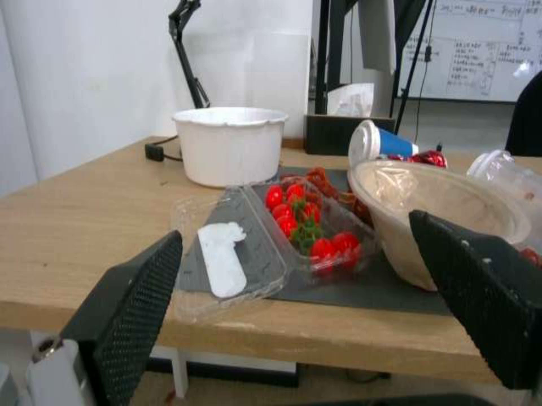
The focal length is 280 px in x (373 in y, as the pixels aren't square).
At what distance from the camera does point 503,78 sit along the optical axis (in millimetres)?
2446

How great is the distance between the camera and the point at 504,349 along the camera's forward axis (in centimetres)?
7.4

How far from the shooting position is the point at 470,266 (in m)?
0.085

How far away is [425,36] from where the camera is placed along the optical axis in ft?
7.756

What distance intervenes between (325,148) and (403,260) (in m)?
0.506

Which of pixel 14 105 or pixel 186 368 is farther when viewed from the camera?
pixel 186 368

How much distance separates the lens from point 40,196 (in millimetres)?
448

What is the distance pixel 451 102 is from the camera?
2.743 metres

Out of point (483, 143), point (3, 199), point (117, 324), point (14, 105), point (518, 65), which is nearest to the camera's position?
point (117, 324)

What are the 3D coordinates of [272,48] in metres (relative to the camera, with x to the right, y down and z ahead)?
(-0.001, -0.323, 0.738)

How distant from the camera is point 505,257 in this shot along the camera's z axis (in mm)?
81

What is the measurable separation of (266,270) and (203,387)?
3.214 ft

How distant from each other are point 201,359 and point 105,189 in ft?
2.563

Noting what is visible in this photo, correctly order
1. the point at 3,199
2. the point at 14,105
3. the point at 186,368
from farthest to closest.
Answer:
the point at 186,368 > the point at 14,105 > the point at 3,199

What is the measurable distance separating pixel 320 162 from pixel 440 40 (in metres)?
2.381

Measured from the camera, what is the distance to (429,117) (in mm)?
2810

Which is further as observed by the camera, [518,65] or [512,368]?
[518,65]

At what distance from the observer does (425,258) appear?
0.108 m

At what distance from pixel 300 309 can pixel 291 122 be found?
60.8cm

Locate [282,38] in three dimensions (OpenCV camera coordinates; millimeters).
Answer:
(25, -339, 729)

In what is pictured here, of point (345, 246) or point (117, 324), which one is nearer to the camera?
point (117, 324)

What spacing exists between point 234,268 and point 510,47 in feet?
10.311

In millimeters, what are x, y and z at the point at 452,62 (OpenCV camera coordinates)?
(1583, -970, 2419)
